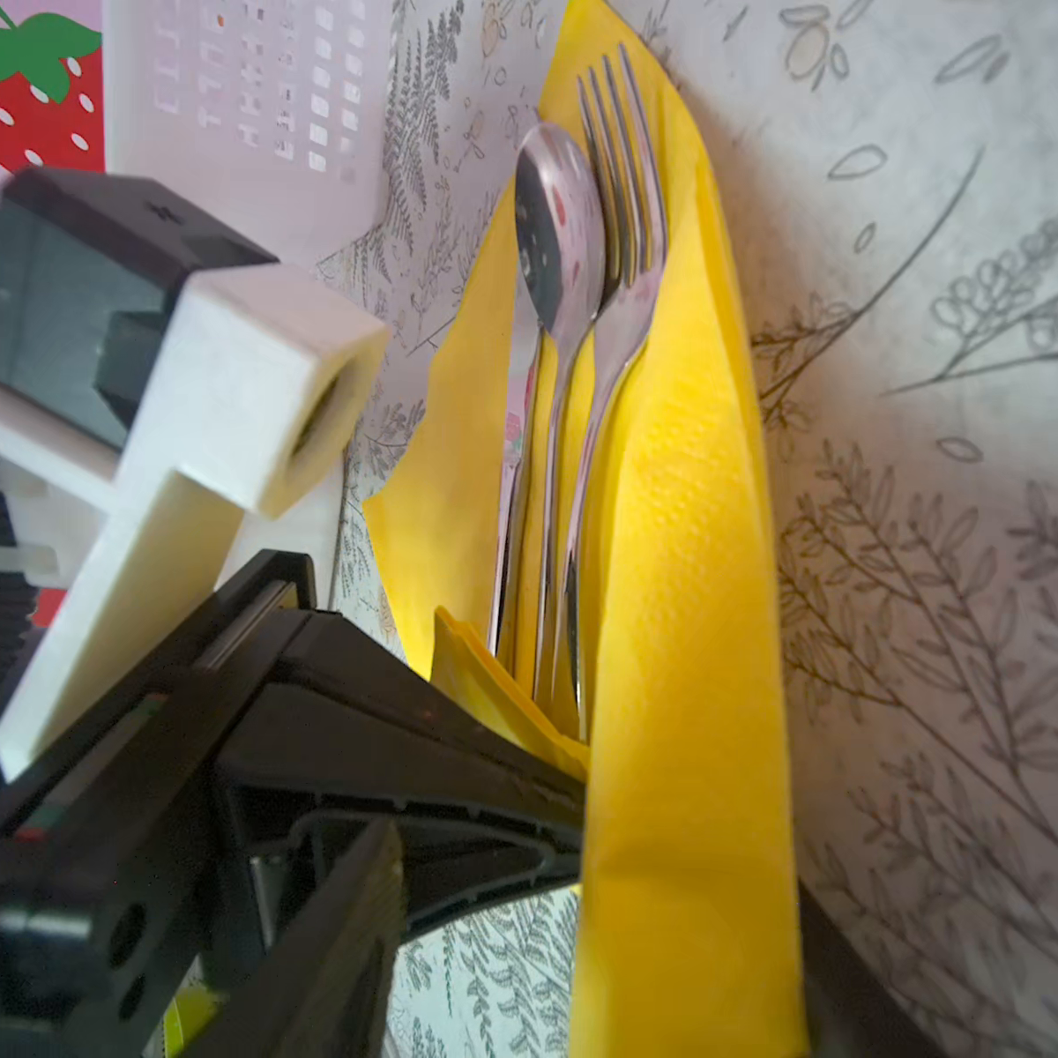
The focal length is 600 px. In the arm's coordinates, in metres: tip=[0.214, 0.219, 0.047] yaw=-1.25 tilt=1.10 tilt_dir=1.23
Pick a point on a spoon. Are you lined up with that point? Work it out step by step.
Spoon: at (556, 229)
Spot straight below the gripper: (709, 808)
Offset right in the picture ≈ -0.025 m
Offset up in the picture ≈ 0.116 m
Picture right, in the arm's axes = (cos(yaw), sin(yaw)) = (cos(-1.25), sin(-1.25)) = (0.315, -0.949)
Picture up, in the arm's axes = (-sin(yaw), cos(yaw)) = (0.949, 0.315)
Move = offset right · picture right + offset up · picture up = -0.025 · (0.315, -0.949) + 0.116 · (0.949, 0.315) = (0.102, 0.060) m
New position = tip + move = (0.214, 0.219) + (0.102, 0.060) = (0.316, 0.279) m
Length of the move = √(0.102² + 0.060²) = 0.118 m
Lined up (within 0.02 m)? 0.118 ≥ 0.02, so no
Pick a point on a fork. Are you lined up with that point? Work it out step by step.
Fork: at (624, 183)
Spot straight below the gripper: (709, 808)
Offset right in the picture ≈ -0.011 m
Offset up in the picture ≈ 0.122 m
Picture right, in the arm's axes = (cos(yaw), sin(yaw)) = (cos(-1.25), sin(-1.25)) = (0.315, -0.949)
Picture up, in the arm's axes = (-sin(yaw), cos(yaw)) = (0.949, 0.315)
Move = offset right · picture right + offset up · picture up = -0.011 · (0.315, -0.949) + 0.122 · (0.949, 0.315) = (0.112, 0.049) m
New position = tip + move = (0.214, 0.219) + (0.112, 0.049) = (0.326, 0.268) m
Length of the move = √(0.112² + 0.049²) = 0.122 m
Lined up (within 0.02 m)? 0.122 ≥ 0.02, so no
